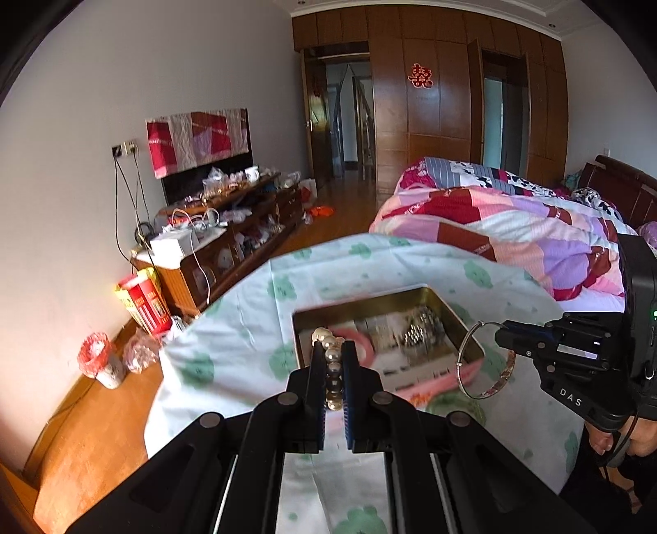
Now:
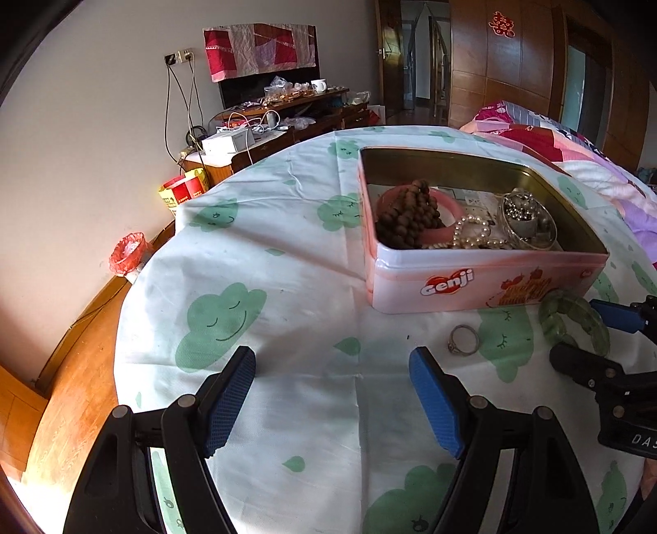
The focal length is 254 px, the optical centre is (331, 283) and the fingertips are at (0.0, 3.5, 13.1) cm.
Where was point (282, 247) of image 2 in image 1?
[252, 397]
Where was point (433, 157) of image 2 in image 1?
[347, 306]
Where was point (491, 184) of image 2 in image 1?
[398, 304]
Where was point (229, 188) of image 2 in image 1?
[199, 341]
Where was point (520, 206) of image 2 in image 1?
[419, 326]
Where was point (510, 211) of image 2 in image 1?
[411, 333]
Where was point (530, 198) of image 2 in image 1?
[428, 314]
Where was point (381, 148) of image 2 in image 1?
[307, 310]
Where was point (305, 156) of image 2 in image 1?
[250, 300]
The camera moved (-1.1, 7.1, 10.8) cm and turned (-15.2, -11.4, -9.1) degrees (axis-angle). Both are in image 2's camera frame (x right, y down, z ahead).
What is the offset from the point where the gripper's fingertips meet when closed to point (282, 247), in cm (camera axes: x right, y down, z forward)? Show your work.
Match in image 1: (252, 397)
Lens distortion: too large to triangulate
Depth by eye ≈ 18.0 cm
Right of the camera = (x - centre x) · depth / focal length = (282 - 331) · 18.0 / 254 = -3.5 cm
Down from the camera = (y - centre y) · depth / focal length = (247 - 283) · 18.0 / 254 = -2.6 cm
From the fingertips = (right, down, depth) - fingertips = (-3.5, -2.6, 18.0) - (0.0, 3.5, 13.1) = (-3.5, -6.1, 4.9) cm
Between the fingers? no
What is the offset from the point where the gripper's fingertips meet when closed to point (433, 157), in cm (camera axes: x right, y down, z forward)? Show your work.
Match in image 1: (347, 306)
Lens distortion: too large to triangulate
Depth by eye ≈ 20.8 cm
Right of the camera ≈ 9.9 cm
Down from the camera ≈ -12.1 cm
From the fingertips = (right, down, depth) - fingertips = (9.9, -12.1, 20.8) - (0.0, 3.5, 13.1) = (9.9, -15.6, 7.7) cm
Between the fingers? no
